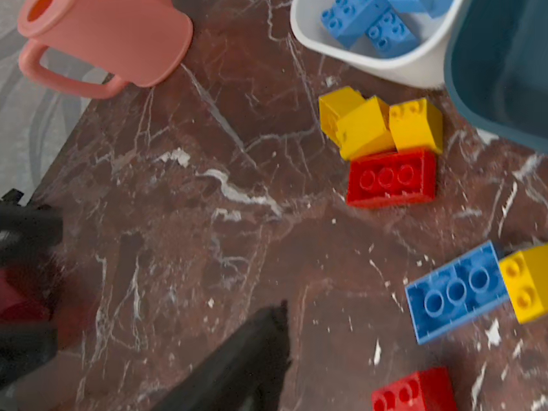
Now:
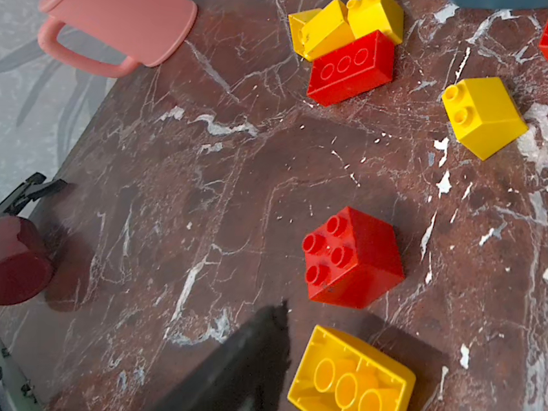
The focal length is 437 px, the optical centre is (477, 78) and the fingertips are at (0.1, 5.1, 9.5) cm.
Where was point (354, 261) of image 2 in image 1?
out of view
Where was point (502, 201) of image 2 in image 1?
out of view
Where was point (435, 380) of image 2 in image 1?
out of view
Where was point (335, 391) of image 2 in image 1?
out of view
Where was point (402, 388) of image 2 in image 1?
out of view
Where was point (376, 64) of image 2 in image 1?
[423, 190]
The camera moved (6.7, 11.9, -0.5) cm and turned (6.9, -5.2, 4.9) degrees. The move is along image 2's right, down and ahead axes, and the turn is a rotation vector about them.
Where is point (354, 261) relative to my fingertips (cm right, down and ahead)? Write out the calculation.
Same point in image 1: out of view, so can't triangulate
Depth ≈ 21.0 cm
Right of the camera ≈ -5.9 cm
Down from the camera ≈ 8.2 cm
Offset = (right, down, depth) − fingertips = (-5.9, 8.2, 21.0) − (0.1, 5.1, 9.5) = (-6.0, 3.1, 11.5) cm
Between the fingers? no
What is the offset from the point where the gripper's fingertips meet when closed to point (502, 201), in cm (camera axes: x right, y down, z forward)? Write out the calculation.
Same point in image 1: out of view, so can't triangulate
Depth ≈ 23.0 cm
Right of the camera ≈ 1.3 cm
Down from the camera ≈ 6.1 cm
Offset = (right, down, depth) − fingertips = (1.3, 6.1, 23.0) − (0.1, 5.1, 9.5) = (1.2, 1.0, 13.5) cm
Between the fingers? no
